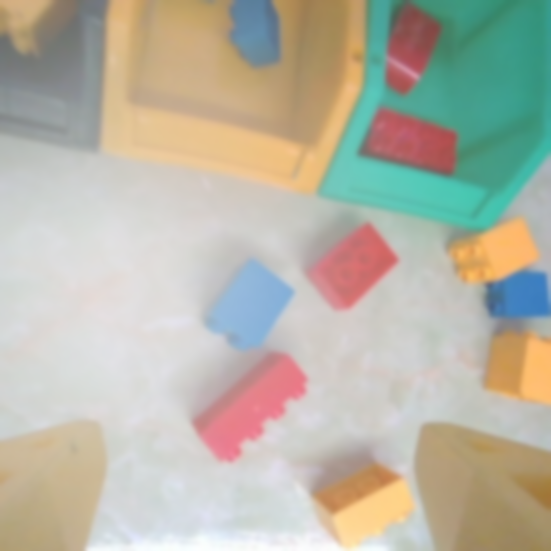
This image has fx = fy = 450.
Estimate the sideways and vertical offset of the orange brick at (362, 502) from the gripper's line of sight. Right: 2.2in and down: 6.2in
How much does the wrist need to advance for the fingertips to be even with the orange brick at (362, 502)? 3.4in
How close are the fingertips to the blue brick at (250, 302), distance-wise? 5.9in
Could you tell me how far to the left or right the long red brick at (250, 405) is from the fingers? Left: 0.2in
